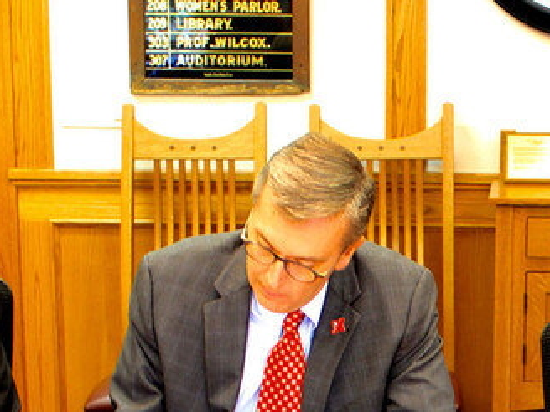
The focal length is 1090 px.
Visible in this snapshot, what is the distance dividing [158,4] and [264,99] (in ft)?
1.54

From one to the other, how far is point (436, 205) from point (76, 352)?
1.37 meters

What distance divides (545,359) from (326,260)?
0.56 m

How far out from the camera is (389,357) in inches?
79.5

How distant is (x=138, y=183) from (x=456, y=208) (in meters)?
1.08

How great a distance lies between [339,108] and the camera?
12.6 feet

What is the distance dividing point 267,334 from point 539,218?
4.66 ft

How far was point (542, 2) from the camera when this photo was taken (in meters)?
3.65

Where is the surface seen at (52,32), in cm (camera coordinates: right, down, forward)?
(-72, -58, 403)

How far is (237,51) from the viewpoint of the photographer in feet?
12.8

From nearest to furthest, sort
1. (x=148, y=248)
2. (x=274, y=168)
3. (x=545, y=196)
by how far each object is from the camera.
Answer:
(x=274, y=168) → (x=545, y=196) → (x=148, y=248)

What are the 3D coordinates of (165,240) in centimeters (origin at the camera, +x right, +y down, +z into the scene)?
(-35, 12, 384)

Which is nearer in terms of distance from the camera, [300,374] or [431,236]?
[300,374]

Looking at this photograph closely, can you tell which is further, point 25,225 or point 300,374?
point 25,225

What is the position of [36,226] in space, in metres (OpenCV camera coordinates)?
(-0.79, 0.08, 4.06)

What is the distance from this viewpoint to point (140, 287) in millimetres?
2109

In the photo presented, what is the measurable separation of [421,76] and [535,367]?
1096mm

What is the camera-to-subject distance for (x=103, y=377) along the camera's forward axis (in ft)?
13.2

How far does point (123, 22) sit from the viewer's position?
3.99 metres

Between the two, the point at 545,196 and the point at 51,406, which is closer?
the point at 545,196

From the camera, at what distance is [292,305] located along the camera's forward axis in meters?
2.00

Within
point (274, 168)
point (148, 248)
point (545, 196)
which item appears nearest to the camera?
point (274, 168)

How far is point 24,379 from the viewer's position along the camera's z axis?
162 inches
